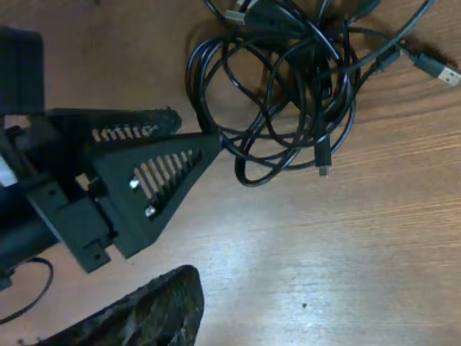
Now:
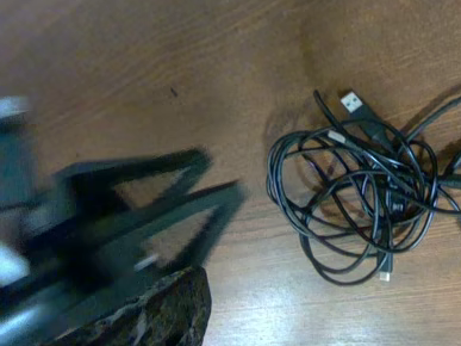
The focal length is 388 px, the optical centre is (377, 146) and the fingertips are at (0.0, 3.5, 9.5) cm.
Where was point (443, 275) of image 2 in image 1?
[391, 198]
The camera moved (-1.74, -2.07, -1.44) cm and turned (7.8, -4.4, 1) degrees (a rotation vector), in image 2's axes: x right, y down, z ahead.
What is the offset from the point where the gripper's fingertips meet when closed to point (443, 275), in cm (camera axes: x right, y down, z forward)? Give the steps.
Match in image 1: (391, 198)
Lens distortion: small
With the camera's turn undone = (391, 198) rotated by (-7.8, 4.4, -1) degrees = (423, 253)
Parallax in y = 253 - 275 = -22 px
Pixels from centre = 253 - 146 = 107 px
Depth = (focal length · move down - pixels from centre · move ahead) / parallax = (388 · (-2.07) - 107 · (-1.44)) / (-22) = (-803.16 - (-154.08)) / (-22) = -649.08 / (-22) = 29.5 cm
Right of the camera = (x - centre x) · depth / focal length = (443 - 377) · 29.5 / 388 = 5.0 cm
Down from the camera = (y - centre y) · depth / focal length = (275 - 146) · 29.5 / 388 = 9.8 cm
Offset = (right, down, depth) - fingertips = (5.0, 9.8, 29.5) - (0.0, 3.5, 9.5) = (5.0, 6.3, 20.0) cm
Between the fingers? no
